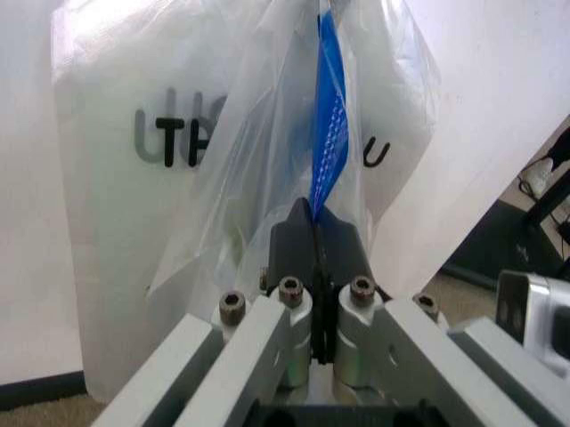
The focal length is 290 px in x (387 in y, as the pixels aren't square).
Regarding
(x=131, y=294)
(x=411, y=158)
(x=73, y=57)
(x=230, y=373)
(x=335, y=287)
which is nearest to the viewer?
(x=230, y=373)

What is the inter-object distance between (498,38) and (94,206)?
449 millimetres

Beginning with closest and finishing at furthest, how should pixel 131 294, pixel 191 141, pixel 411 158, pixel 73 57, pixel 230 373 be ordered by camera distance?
pixel 230 373 → pixel 73 57 → pixel 191 141 → pixel 131 294 → pixel 411 158

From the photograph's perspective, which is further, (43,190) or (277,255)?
(43,190)

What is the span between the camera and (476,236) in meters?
1.100

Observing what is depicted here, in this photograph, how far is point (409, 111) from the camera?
30.0cm

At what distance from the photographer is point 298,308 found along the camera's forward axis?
9.0 cm

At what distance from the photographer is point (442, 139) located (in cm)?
42.1

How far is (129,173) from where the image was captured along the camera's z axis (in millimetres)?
201

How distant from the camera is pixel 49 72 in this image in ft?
0.720

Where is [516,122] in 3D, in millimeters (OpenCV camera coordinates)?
(370, -112, 456)

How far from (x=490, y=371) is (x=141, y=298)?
10.52 inches

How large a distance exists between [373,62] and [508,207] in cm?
140.0

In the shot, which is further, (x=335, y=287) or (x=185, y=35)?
(x=185, y=35)

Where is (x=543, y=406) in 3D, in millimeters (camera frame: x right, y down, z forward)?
(52, 28, 57)

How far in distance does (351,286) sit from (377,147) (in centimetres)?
24.6

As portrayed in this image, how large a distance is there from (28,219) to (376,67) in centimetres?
34.9

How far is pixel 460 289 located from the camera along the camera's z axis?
3.306 ft

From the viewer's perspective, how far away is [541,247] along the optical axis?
1.217 m

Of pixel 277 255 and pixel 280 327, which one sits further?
pixel 277 255

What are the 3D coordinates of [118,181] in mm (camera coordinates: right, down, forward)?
(-114, -18, 200)

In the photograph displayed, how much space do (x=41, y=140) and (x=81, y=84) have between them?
0.401ft

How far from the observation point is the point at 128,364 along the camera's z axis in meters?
0.297
